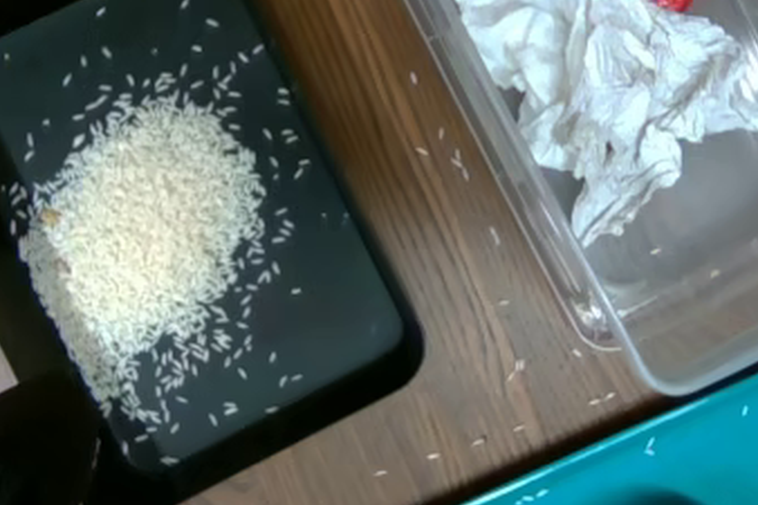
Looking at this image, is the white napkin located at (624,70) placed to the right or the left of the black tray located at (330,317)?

Right

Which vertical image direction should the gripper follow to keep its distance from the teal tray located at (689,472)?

Up

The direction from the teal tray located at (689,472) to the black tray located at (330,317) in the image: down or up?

Up

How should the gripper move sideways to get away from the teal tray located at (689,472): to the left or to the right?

Left

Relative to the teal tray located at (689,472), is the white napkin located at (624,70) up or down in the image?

Up

